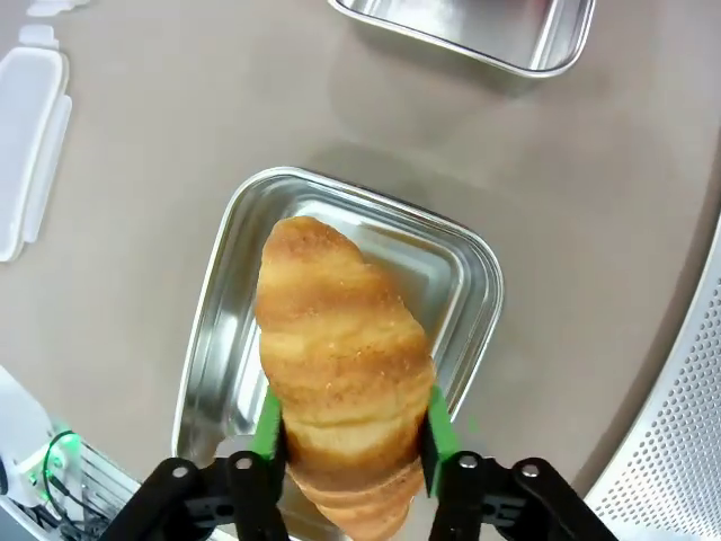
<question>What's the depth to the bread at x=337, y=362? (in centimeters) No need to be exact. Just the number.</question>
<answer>11</answer>
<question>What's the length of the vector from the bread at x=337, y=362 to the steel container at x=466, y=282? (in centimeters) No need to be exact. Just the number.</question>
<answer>12</answer>
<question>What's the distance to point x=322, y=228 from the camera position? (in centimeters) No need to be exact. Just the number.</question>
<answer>12</answer>
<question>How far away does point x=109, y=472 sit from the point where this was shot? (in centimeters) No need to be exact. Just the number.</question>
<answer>46</answer>
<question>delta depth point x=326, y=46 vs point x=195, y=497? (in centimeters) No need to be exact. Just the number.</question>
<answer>13</answer>
